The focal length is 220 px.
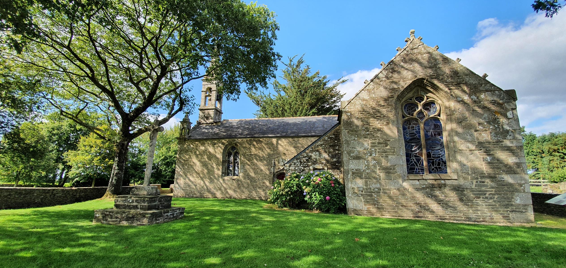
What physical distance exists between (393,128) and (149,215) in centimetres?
887

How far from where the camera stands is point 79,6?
28.4 ft

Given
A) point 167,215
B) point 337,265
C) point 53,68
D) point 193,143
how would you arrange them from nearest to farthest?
point 337,265 → point 167,215 → point 53,68 → point 193,143

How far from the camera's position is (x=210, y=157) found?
1881 cm

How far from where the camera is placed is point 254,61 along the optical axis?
12512 mm

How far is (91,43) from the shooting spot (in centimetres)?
1233

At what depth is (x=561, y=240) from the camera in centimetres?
527

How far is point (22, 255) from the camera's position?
3.92 m

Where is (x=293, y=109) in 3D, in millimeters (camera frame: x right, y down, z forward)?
(1328, -2996, 27853)

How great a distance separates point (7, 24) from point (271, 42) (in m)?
10.1

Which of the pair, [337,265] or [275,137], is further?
[275,137]

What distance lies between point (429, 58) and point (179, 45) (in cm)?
1240

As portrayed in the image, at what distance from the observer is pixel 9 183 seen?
2876cm

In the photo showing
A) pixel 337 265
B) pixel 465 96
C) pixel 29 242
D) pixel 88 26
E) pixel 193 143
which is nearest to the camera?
pixel 337 265

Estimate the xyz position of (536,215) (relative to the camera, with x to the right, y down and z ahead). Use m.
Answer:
(10.31, 3.31, 9.04)

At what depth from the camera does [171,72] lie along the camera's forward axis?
14410 mm

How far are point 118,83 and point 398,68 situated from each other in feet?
56.7

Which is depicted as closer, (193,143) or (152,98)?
(152,98)

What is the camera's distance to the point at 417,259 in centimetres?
414

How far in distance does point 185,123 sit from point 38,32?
11541 mm

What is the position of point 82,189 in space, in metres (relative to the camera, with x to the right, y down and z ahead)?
(-13.74, 3.78, 15.20)

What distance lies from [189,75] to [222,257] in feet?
38.4
